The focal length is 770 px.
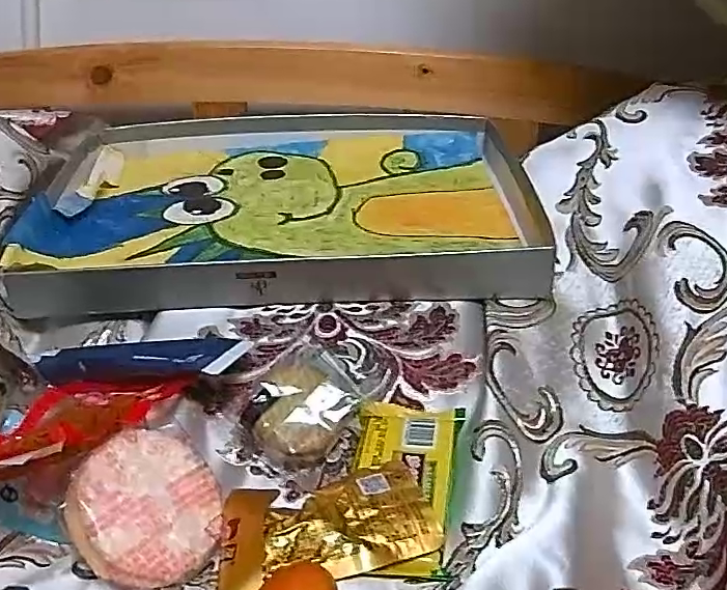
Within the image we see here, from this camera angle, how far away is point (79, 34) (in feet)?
2.278

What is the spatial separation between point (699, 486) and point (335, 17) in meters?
0.543

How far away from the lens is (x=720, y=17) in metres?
0.543

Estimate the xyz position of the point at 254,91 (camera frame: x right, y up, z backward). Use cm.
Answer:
(-9.2, 18.0, -65.8)

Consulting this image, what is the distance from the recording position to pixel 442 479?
14.60 inches

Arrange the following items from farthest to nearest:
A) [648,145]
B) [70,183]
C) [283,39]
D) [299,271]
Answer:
[283,39], [70,183], [648,145], [299,271]

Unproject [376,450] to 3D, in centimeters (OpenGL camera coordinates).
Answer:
(0.7, -7.9, -38.8)

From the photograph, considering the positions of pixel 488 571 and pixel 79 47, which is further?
pixel 79 47

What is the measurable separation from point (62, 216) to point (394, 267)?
26.7 cm

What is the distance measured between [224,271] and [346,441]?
128mm

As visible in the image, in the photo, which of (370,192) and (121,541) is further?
(370,192)

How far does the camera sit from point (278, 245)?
530 millimetres

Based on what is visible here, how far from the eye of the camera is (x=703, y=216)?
1.484ft

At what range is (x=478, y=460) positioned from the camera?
381 millimetres

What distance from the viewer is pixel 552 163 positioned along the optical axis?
0.583m

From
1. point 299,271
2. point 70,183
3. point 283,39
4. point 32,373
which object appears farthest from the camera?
point 283,39

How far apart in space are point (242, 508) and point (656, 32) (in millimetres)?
625

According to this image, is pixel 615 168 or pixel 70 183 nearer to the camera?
pixel 615 168

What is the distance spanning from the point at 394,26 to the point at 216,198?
25.7cm

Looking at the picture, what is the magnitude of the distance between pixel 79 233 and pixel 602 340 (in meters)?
0.381

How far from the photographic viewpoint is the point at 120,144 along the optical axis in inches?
26.02

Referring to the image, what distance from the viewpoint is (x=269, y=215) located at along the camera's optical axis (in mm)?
571

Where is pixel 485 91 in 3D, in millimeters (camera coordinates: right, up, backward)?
(109, 181, -662)
